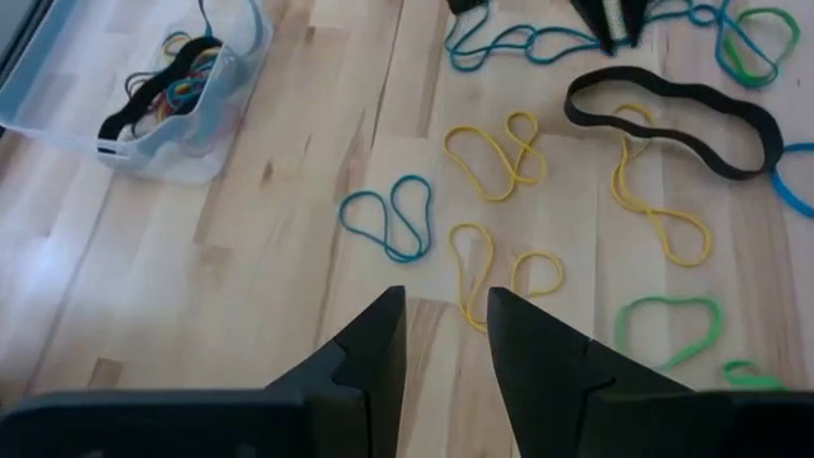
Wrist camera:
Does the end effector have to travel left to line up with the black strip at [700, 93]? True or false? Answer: False
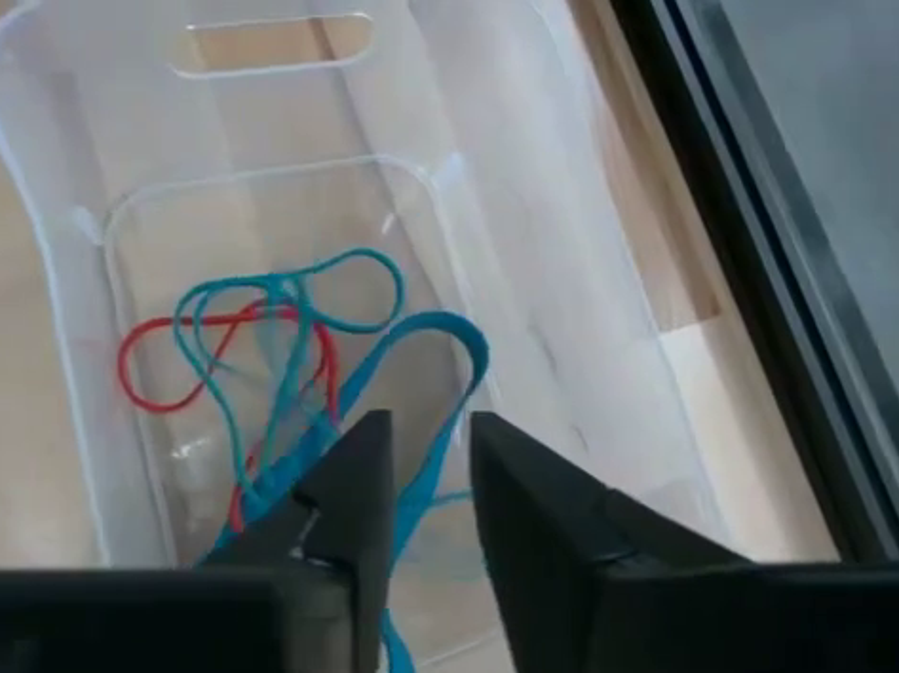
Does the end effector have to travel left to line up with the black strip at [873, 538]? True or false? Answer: False
